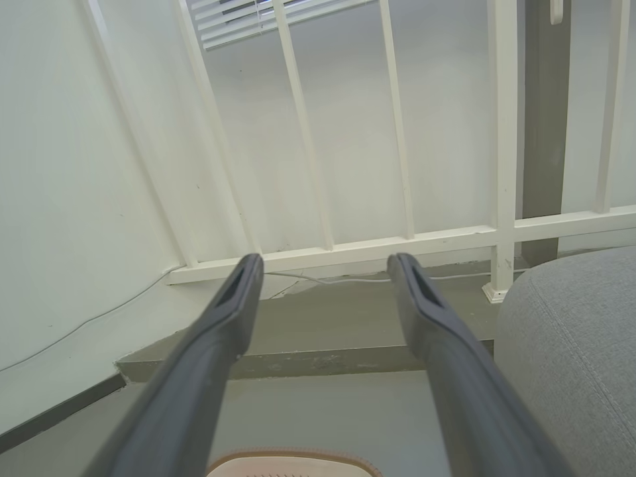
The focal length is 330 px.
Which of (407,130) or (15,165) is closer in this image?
(15,165)

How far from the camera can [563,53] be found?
2.382ft

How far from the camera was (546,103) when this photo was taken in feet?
2.564

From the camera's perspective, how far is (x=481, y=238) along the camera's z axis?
712 mm

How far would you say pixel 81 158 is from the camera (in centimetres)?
70.3

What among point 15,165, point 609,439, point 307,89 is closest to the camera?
point 609,439

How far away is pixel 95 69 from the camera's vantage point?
69.0 centimetres

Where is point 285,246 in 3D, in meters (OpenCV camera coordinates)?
(-0.108, 0.025, 1.075)

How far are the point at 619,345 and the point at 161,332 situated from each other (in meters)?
0.959

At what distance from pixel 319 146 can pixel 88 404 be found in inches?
36.93

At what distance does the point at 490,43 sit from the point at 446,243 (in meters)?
0.406

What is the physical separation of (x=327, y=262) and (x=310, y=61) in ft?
1.766

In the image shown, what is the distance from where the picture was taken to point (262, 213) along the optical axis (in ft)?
3.300

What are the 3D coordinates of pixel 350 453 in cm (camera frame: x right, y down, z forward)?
(5.8, 38.4, 56.7)

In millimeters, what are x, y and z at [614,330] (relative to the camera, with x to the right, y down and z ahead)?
(281, 88, 294)

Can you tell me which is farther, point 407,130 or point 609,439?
point 407,130

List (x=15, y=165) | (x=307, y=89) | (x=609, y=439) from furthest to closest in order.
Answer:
(x=307, y=89), (x=15, y=165), (x=609, y=439)

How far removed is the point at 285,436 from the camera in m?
0.625

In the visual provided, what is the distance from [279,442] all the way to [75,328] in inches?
22.30

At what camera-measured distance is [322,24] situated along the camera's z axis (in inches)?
32.04

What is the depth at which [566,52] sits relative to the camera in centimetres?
72.4

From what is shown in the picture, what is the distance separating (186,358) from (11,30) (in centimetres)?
90.1
